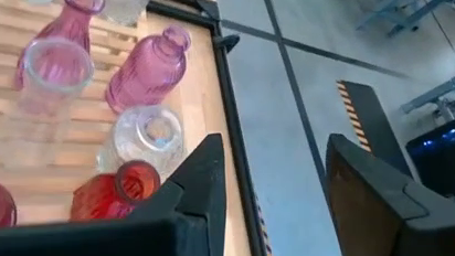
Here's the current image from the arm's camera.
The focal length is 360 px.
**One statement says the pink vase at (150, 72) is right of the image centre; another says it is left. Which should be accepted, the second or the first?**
the second

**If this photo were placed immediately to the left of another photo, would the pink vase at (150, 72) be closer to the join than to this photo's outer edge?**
no

